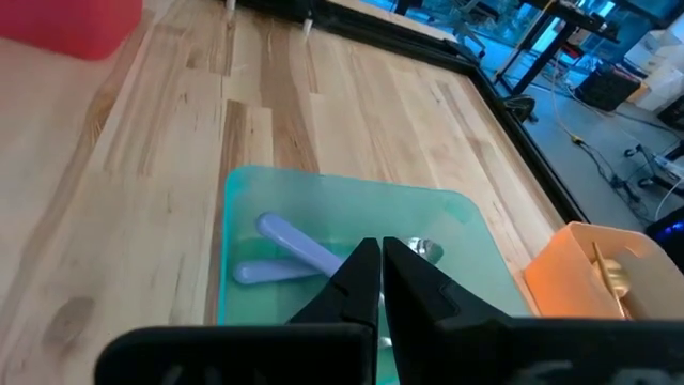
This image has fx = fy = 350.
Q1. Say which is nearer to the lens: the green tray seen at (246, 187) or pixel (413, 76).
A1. green tray seen at (246, 187)

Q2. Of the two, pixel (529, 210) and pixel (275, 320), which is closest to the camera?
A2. pixel (275, 320)

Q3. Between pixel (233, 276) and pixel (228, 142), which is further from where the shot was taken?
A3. pixel (228, 142)

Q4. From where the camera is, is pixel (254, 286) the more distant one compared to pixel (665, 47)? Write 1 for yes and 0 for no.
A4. 0

